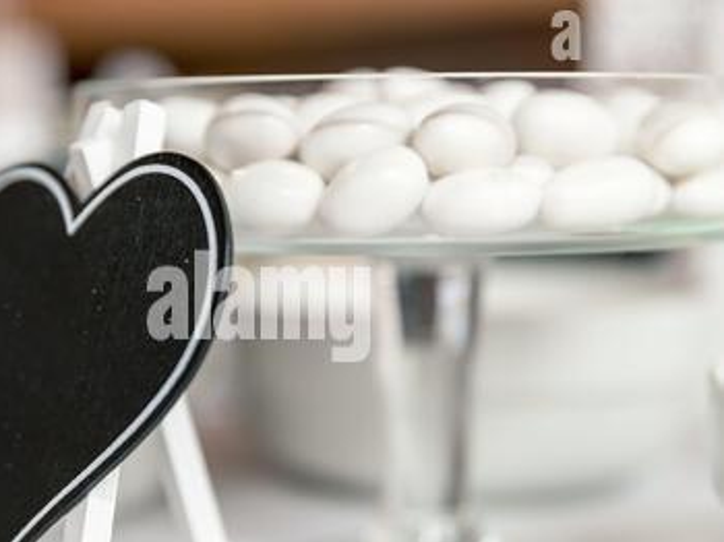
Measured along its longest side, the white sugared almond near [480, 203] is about 1.1 inches.
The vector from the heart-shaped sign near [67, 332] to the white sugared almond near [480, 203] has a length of 4.0 inches.
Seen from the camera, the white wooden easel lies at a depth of 16.3 inches.
